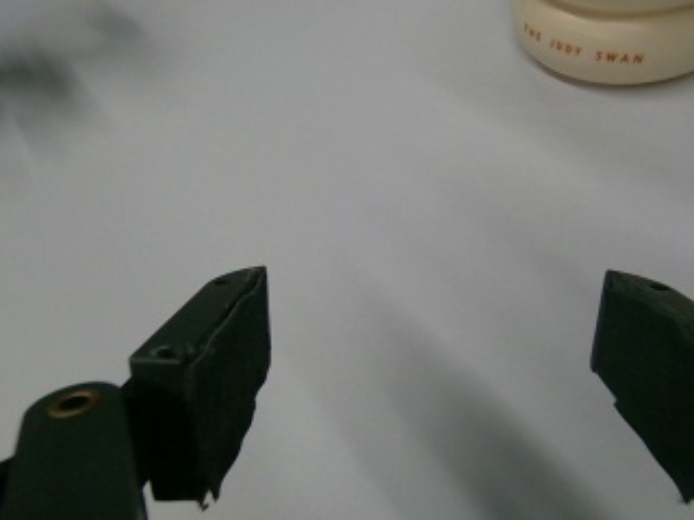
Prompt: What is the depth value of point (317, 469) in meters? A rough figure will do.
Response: 0.15 m

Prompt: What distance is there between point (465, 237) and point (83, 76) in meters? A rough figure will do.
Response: 0.31 m

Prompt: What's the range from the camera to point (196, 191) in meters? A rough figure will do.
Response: 0.24 m

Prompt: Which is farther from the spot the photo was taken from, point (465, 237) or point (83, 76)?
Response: point (83, 76)

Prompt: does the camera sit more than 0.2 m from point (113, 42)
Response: yes

